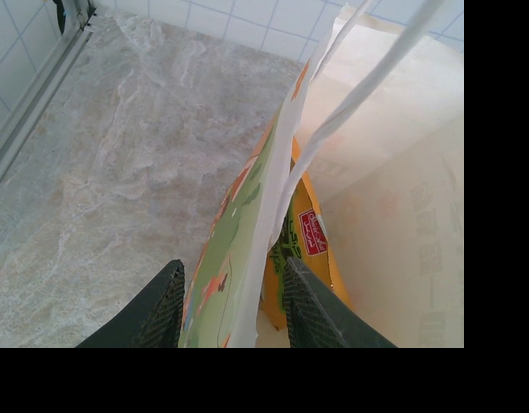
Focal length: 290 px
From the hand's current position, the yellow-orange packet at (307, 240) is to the right.
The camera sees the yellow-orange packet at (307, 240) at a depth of 21.2 centimeters.
